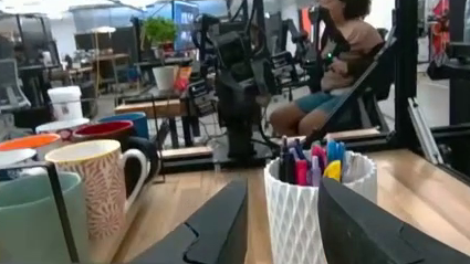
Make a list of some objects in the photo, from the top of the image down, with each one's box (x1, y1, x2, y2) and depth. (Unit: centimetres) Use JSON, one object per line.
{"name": "green potted plant", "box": [144, 17, 176, 57], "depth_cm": 271.4}
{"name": "white plastic container", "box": [153, 66, 176, 91], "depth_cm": 230.3}
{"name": "blue mug", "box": [98, 113, 149, 139], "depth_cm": 62.7}
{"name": "red mug", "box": [72, 120, 134, 151], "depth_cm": 51.2}
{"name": "patterned beige mug", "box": [45, 140, 147, 240], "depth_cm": 40.4}
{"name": "colorful marker pen", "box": [283, 154, 296, 184], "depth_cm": 37.6}
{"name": "colorful marker pen", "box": [296, 160, 307, 186], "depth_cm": 34.6}

